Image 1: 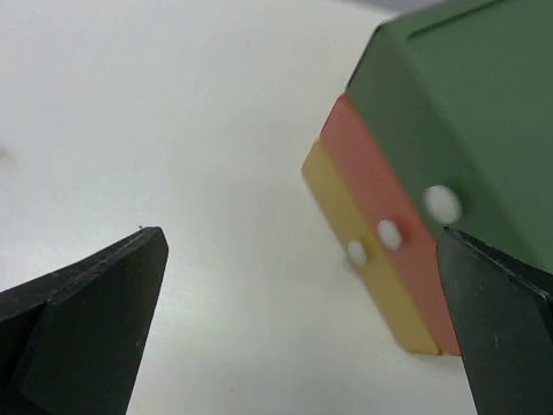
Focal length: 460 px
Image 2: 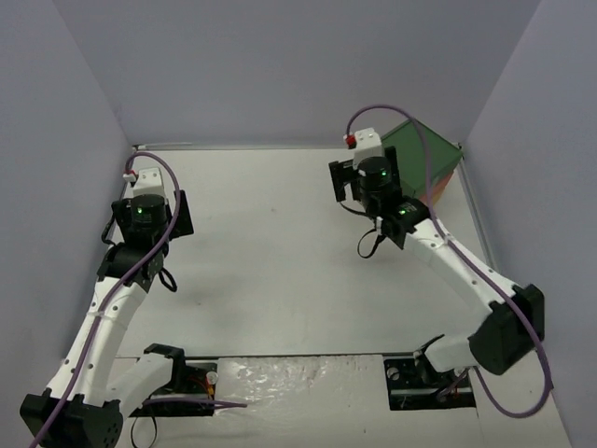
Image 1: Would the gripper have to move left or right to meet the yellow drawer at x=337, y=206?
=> right
